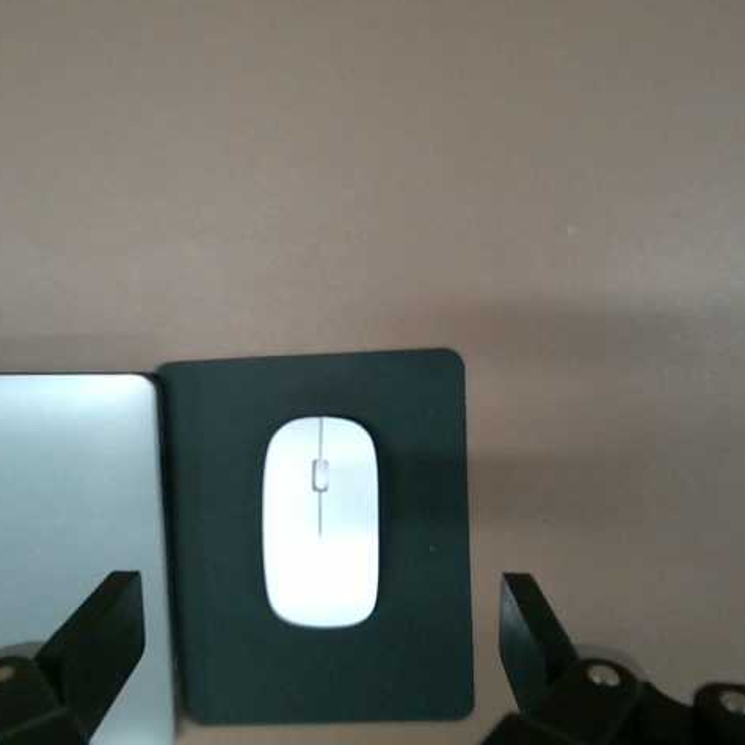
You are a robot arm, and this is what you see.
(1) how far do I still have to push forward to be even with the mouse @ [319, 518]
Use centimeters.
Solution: 14.0 centimeters ahead.
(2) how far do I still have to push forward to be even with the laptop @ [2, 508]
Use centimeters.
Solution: 15.2 centimeters ahead.
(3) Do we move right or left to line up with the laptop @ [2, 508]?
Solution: Going by the photo, left.
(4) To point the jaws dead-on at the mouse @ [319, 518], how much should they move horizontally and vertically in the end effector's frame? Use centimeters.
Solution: Move 1.0 centimeters left and 2.2 centimeters down.
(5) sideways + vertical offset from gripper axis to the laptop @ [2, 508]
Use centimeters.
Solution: You'd move 17.8 centimeters left and 2.2 centimeters down.
